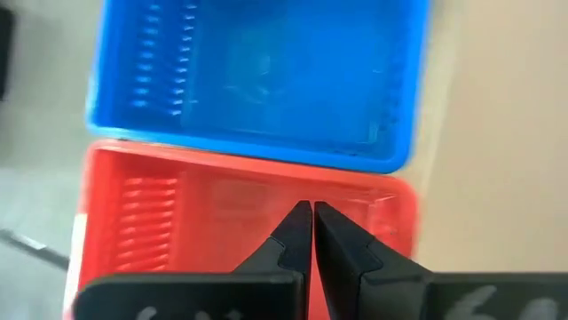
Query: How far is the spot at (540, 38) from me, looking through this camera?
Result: approx. 26.6 cm
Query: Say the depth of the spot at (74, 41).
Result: approx. 166.8 cm
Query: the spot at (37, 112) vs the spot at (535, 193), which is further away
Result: the spot at (37, 112)
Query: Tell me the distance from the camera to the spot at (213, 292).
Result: approx. 3.5 cm
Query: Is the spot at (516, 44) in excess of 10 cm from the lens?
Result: yes
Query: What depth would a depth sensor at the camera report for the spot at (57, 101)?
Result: approx. 170.6 cm
